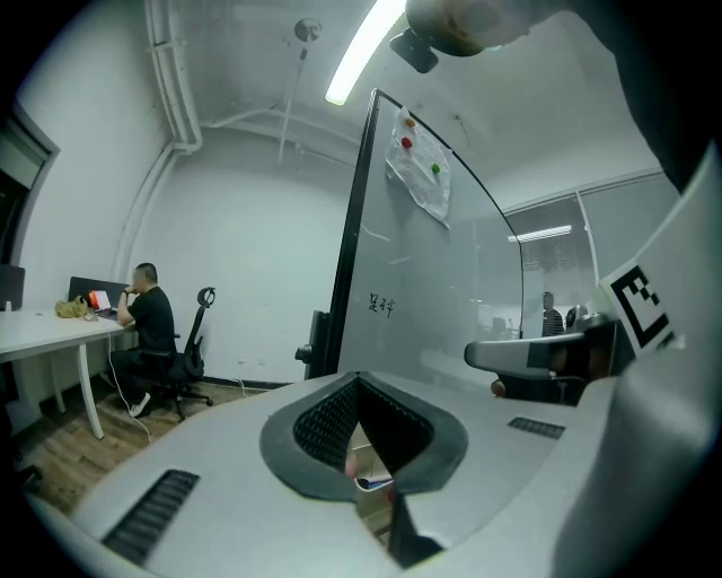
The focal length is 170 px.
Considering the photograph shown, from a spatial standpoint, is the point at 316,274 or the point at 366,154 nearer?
the point at 366,154

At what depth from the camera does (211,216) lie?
57.89 inches

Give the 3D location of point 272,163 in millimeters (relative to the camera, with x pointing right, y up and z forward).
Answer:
(-1177, 1714, 1851)

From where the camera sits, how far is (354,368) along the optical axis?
230 millimetres

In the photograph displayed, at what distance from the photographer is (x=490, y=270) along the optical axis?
50.5 cm

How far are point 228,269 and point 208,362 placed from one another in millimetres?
1032

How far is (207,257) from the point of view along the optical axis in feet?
4.747

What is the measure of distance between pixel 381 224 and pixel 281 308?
1.852 metres

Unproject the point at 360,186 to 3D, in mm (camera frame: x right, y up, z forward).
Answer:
(2, 162, 246)

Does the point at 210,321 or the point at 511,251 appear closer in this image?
the point at 511,251

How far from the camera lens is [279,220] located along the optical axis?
1880 millimetres

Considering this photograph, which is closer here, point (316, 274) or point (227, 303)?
point (227, 303)

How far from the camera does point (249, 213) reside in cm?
170.5

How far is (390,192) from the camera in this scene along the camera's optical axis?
278 millimetres

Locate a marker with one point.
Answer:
[376, 482]

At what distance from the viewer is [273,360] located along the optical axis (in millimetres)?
1736

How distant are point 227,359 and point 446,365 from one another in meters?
2.051

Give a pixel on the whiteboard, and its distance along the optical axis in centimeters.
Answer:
(450, 282), 35.9 centimeters

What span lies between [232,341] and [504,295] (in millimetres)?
2243
